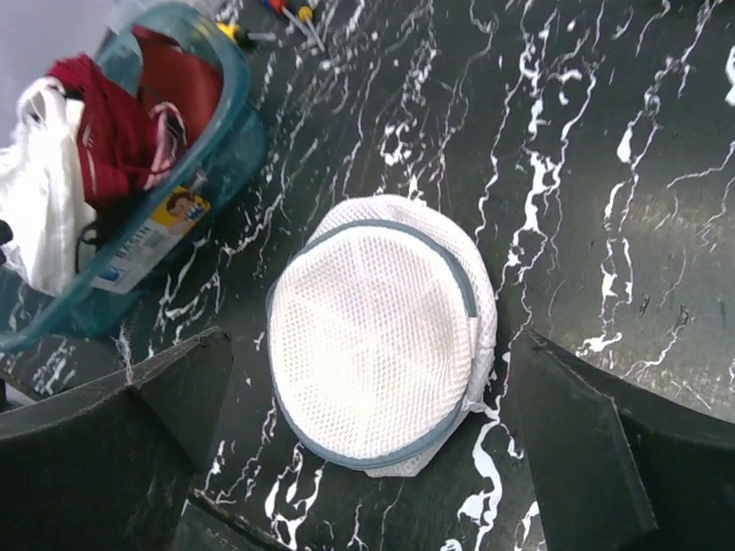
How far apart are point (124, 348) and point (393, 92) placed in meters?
0.366

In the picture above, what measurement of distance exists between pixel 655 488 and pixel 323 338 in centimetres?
29.0

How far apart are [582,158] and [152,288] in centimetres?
42.5

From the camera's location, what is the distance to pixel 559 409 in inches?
4.13

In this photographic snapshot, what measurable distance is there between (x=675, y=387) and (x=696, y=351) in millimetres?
24

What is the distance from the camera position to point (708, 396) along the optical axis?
0.266 m

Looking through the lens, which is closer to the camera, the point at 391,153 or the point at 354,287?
the point at 354,287

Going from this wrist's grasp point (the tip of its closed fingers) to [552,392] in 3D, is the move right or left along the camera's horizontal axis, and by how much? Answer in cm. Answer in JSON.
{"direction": "right", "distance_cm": 4.2}

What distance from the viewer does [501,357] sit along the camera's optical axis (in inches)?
12.95

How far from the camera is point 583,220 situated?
1.088 ft

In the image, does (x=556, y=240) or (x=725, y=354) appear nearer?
(x=725, y=354)

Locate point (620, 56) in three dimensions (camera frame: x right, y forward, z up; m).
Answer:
(0.187, 0.357, 0.162)

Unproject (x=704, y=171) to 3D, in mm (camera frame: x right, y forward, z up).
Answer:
(215, 304, 66)

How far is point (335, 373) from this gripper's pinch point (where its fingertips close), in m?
0.196

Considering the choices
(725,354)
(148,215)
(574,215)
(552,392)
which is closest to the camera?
(552,392)

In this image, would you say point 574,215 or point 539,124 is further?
point 539,124

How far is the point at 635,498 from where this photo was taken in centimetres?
7.3

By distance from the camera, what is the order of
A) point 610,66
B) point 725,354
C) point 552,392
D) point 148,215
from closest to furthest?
point 552,392 < point 725,354 < point 610,66 < point 148,215

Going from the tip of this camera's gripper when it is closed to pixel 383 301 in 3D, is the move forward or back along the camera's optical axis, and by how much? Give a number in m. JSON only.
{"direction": "forward", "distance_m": 0.180}

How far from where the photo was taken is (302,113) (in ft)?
1.644

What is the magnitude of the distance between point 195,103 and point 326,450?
1.318 feet

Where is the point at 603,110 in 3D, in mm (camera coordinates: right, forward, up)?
(170, 350, 119)

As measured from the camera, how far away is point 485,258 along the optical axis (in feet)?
1.176

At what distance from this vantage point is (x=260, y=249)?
1.533 feet

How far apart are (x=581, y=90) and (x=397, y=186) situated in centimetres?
15.8

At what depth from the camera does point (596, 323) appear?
307mm

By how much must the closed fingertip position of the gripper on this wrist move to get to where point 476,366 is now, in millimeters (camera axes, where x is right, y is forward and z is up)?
(66, 148, -36)
